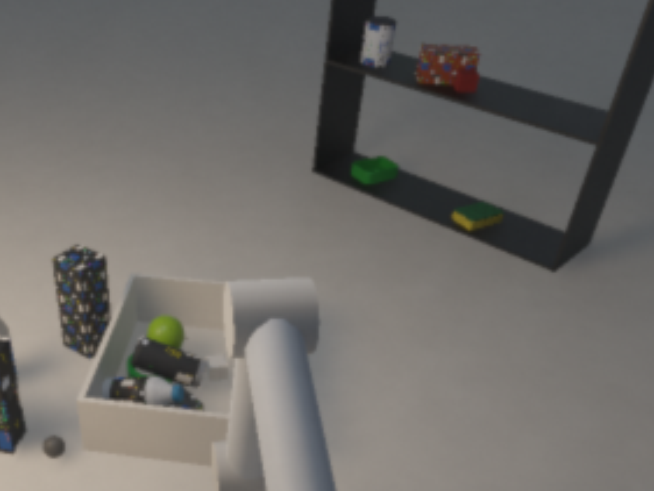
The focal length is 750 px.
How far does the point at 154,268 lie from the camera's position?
1.78m

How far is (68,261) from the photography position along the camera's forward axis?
138.1cm

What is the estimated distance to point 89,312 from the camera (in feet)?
4.65

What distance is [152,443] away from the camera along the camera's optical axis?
1.24 meters

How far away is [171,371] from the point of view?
1.36 meters

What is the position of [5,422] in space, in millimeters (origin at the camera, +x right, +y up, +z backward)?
(-538, -291, -1180)

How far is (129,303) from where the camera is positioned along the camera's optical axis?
149.6cm

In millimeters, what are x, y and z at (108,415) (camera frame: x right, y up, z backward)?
(-364, -281, -1207)

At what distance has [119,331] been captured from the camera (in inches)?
56.34

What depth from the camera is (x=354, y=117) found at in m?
2.35

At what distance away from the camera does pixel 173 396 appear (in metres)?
1.29
